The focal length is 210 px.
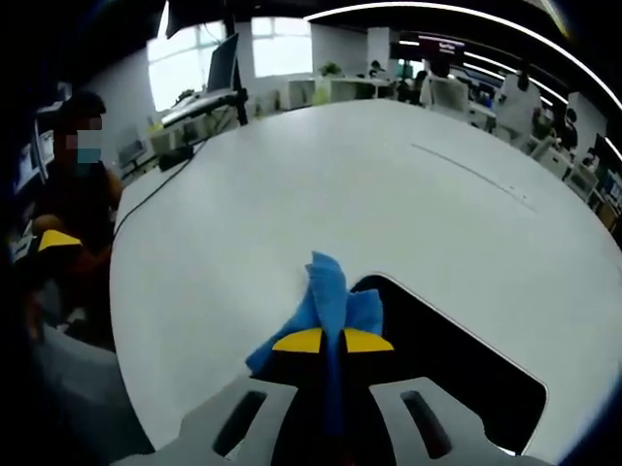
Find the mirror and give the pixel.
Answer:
[457, 374]

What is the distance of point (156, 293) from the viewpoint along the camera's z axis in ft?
0.497

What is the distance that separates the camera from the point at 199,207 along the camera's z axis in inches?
9.58

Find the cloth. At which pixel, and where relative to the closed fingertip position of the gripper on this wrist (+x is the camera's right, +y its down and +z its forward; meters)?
(328, 296), offset (-0.007, -0.021, -0.012)

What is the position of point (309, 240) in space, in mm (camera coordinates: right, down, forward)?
(-11, 2, 195)

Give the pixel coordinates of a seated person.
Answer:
[73, 194]

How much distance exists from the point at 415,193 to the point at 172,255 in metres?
0.304

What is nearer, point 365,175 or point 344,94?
point 365,175

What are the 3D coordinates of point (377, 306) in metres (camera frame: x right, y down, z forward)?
(0.034, 0.042, 0.119)

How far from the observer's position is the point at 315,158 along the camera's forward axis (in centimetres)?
31.9

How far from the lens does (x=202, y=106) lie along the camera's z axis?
1.592 feet

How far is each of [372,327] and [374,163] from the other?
0.858 feet

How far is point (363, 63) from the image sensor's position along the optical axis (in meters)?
4.600

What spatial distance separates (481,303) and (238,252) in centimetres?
23.1

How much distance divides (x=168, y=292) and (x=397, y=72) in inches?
164.14

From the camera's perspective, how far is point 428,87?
138.9cm

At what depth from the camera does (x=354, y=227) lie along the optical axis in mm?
204

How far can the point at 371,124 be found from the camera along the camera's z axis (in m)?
0.474

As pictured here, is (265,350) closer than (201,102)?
Yes

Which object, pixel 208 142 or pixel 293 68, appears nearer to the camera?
pixel 208 142
